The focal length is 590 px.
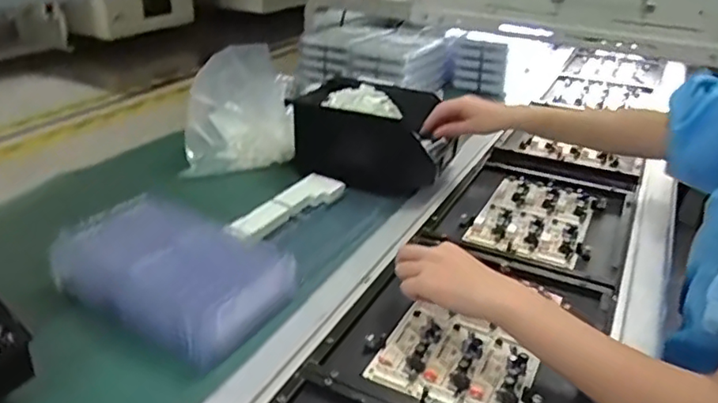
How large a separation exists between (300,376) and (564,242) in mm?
386

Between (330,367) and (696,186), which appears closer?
(330,367)

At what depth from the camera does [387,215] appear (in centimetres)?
77.3

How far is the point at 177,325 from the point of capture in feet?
1.706

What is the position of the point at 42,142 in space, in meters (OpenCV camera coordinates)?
(-1.373, -0.255, 2.536)

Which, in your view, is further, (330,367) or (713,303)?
(330,367)

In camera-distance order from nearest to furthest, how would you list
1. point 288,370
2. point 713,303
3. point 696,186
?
point 713,303, point 288,370, point 696,186

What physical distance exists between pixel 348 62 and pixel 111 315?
756 mm

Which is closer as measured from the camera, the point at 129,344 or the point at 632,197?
the point at 129,344

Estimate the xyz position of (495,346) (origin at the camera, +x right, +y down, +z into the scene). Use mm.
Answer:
(130, 138, 558)

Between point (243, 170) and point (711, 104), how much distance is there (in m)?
0.632

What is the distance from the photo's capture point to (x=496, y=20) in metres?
1.204

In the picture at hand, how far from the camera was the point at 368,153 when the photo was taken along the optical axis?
0.812 meters

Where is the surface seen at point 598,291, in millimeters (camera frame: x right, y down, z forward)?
(258, 98, 632)

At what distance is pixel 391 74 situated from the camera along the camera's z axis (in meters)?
1.127

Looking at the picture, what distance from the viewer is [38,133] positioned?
2.511m

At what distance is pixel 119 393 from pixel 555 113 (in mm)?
623

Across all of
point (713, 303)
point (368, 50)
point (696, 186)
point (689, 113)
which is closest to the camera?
point (713, 303)

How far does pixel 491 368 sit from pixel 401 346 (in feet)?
0.284

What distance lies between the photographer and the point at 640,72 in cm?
136.9

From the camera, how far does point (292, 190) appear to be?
0.771 meters

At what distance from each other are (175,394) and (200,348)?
44 millimetres

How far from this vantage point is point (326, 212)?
762mm
